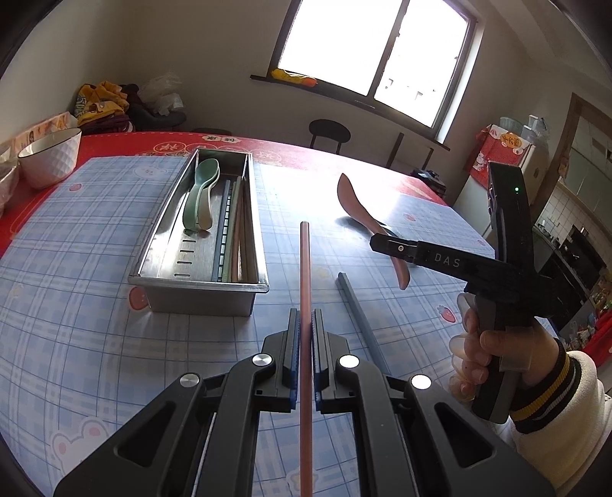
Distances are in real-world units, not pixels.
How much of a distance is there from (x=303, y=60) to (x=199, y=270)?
145.6 centimetres

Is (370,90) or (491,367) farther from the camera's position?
(370,90)

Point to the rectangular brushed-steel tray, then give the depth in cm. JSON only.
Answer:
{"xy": [199, 285], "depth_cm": 13.7}

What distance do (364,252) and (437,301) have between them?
0.115 meters

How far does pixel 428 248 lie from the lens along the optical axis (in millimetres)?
156

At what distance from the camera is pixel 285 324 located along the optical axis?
0.181 metres

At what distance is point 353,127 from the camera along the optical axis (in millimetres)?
1299

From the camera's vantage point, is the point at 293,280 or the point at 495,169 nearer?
the point at 495,169

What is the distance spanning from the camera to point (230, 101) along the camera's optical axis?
1024 millimetres

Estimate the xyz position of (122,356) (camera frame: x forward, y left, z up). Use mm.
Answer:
(114, 125, -70)

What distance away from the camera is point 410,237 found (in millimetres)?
372

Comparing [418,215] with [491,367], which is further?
[418,215]

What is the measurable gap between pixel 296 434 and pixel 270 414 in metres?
0.021

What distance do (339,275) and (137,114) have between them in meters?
1.029

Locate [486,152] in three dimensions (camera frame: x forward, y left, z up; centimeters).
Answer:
(135.7, -148.9, 83.0)

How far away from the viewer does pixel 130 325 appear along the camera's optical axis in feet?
0.440

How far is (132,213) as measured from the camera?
0.735 feet

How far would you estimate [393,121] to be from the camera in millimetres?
1316
